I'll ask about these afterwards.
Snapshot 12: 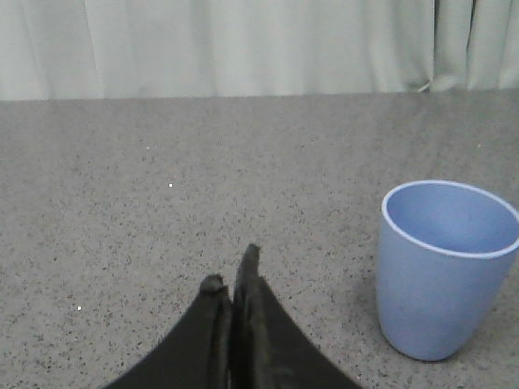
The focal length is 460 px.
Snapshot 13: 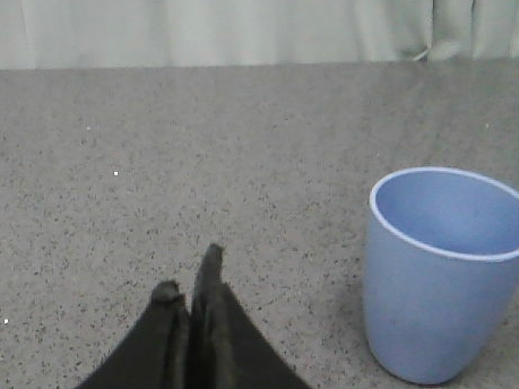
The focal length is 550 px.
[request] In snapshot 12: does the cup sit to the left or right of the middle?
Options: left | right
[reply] right
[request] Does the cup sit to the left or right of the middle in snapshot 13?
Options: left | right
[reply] right
